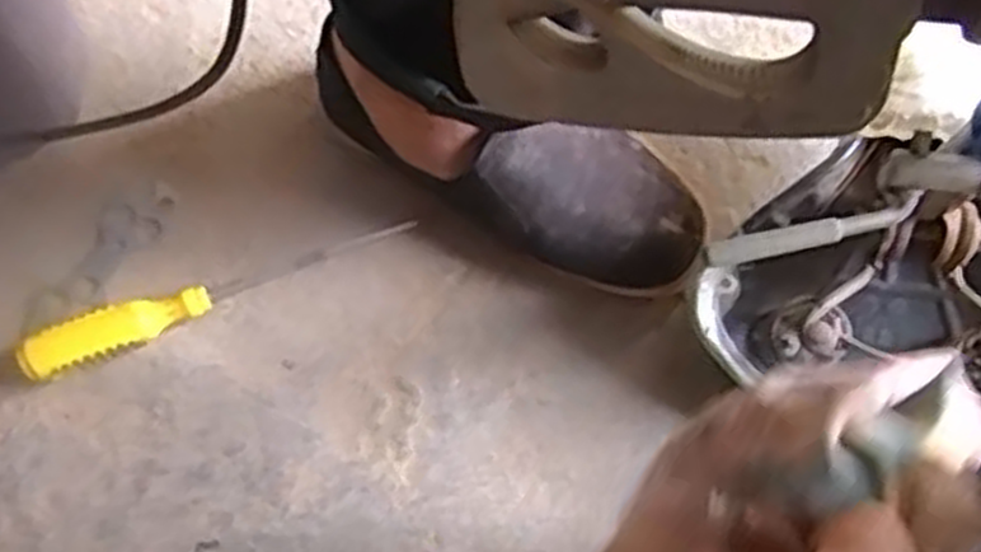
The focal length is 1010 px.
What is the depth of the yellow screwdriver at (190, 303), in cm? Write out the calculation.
Edge pixels: (16, 366), (416, 220)
Real span across the line of sight ~ 25.0 cm
Span in pixels = sqrt((416 - 16)**2 + (366 - 220)**2) = 426 px
Depth = focal length * real span / span in pixels = 1010 * 25.0 / 426 = 59.3 cm
